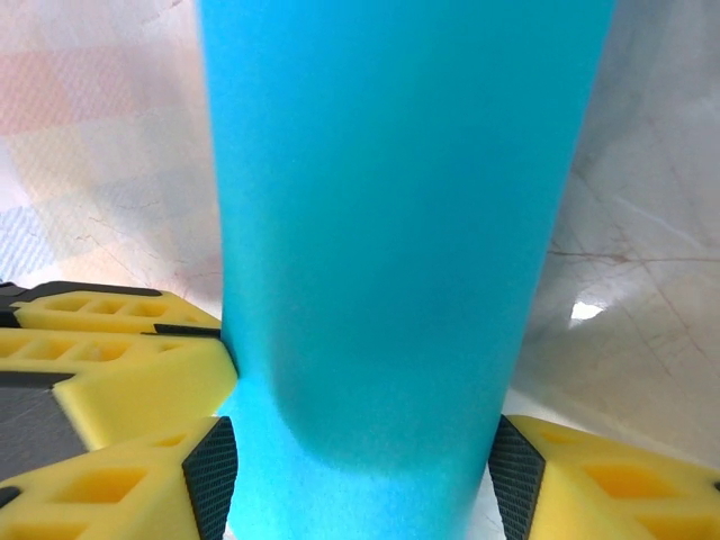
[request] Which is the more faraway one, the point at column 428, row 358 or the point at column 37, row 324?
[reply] point at column 37, row 324
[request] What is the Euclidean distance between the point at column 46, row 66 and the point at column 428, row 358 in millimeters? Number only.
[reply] 216
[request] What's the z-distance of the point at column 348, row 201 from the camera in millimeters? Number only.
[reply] 73
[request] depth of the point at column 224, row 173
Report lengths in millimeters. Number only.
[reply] 92
